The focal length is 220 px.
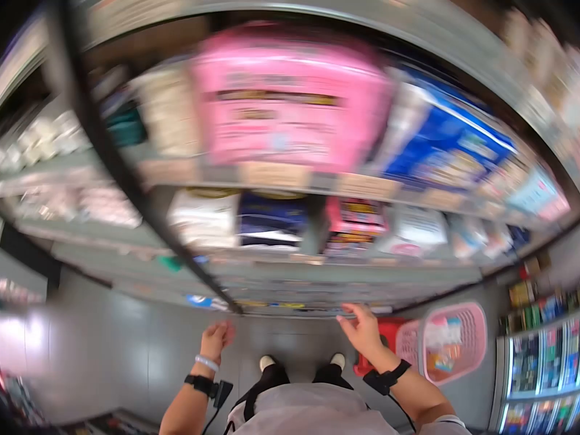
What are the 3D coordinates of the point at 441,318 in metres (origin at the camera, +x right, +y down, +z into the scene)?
(0.677, 0.447, 0.753)

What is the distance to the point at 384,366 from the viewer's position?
13.29 inches

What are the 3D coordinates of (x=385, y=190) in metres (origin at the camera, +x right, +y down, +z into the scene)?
(0.091, -0.027, 0.199)

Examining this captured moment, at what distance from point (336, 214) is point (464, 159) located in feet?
0.591

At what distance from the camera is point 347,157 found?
175 mm

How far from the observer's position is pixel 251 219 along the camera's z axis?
290 millimetres

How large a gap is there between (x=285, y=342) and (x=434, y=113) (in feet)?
5.420

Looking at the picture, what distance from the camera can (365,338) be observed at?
14.78 inches

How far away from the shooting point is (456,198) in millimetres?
203

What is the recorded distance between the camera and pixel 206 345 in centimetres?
40.3

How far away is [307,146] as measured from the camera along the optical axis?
0.168m

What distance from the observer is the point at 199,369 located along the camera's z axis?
0.352m

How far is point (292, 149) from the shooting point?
16.9 centimetres

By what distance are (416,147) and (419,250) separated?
10.33 inches

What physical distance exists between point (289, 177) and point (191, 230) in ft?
0.615

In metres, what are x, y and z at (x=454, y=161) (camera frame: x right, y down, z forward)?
(0.136, -0.048, 0.144)

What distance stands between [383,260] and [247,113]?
1.097 ft
